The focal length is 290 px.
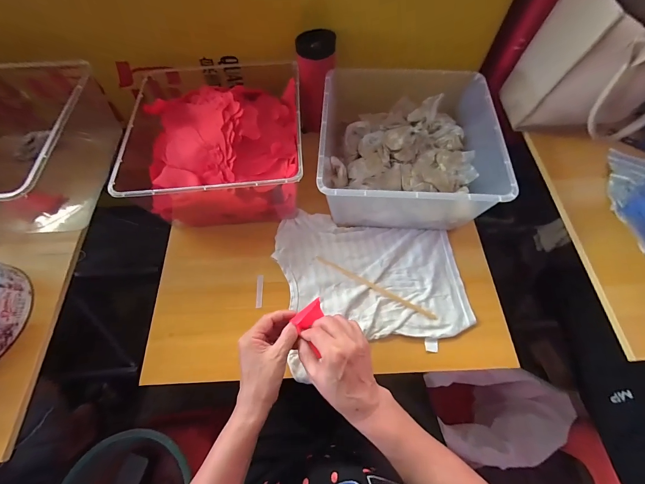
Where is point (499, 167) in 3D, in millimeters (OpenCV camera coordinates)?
(287, -121, 468)

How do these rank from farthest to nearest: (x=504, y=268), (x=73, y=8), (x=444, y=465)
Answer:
(x=504, y=268)
(x=73, y=8)
(x=444, y=465)

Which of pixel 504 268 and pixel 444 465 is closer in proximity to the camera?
pixel 444 465

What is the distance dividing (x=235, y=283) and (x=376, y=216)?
34.3 centimetres

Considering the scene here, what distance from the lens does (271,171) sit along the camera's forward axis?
1.723 feet

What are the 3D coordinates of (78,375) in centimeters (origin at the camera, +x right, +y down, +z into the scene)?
(-66.5, 36.3, 78.5)

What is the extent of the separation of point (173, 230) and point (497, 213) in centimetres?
111.7

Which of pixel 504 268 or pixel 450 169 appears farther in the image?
pixel 504 268

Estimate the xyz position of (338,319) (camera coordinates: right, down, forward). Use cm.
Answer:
(2.2, 10.4, 38.6)

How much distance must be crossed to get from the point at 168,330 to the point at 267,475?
0.932 feet

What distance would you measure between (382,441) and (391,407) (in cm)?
3.8

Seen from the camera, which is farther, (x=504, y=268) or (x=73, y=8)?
(x=504, y=268)

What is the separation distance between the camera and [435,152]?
0.574 meters

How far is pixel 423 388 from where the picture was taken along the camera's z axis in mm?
517

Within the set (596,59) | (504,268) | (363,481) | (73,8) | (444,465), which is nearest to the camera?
(363,481)

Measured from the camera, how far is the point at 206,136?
508 millimetres

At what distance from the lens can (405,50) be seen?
789 millimetres

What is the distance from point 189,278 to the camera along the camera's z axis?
0.572 metres

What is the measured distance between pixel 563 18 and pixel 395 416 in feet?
2.256

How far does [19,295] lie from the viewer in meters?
0.452

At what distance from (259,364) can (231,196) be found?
0.914 ft

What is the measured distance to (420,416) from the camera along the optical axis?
0.495 m

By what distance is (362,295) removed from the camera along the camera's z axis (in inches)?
19.84
